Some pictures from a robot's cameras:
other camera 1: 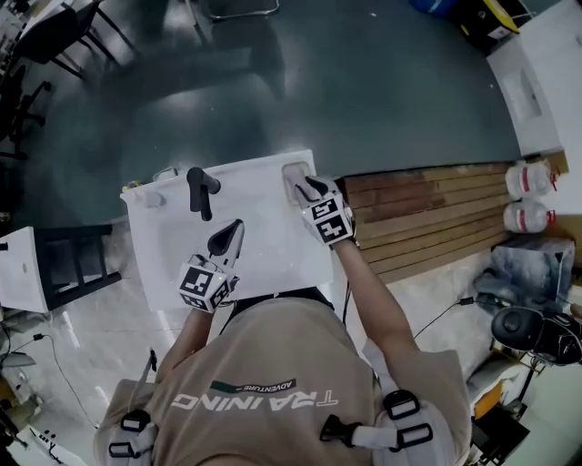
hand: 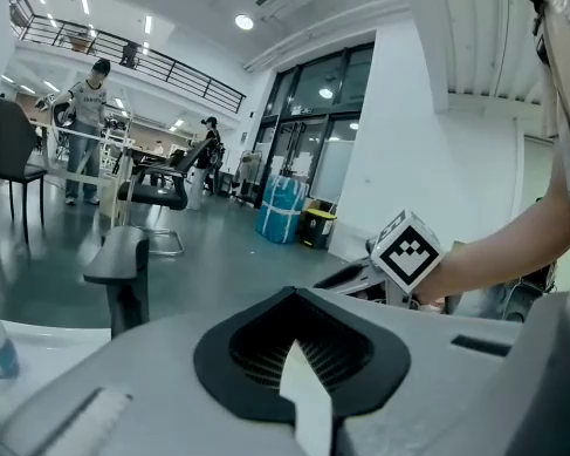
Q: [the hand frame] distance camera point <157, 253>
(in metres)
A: 1.24 meters
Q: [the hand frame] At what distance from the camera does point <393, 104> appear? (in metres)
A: 2.01 meters
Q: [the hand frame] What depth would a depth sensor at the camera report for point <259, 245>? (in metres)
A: 2.20 meters
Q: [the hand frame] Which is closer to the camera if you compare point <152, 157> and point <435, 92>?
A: Point <435, 92>
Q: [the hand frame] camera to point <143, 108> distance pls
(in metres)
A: 4.38 meters
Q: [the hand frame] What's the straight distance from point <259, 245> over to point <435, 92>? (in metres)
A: 2.92 meters
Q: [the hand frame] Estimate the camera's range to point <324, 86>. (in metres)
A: 3.37 meters
